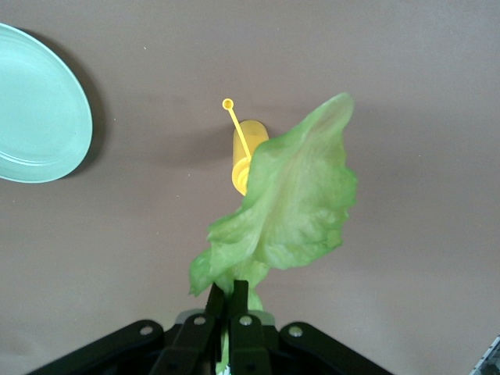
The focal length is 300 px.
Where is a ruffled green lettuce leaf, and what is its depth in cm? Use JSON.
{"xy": [289, 203], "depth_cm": 13.3}
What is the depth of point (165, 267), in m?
0.53
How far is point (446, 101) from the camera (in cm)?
41.6
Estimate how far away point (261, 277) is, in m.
0.15
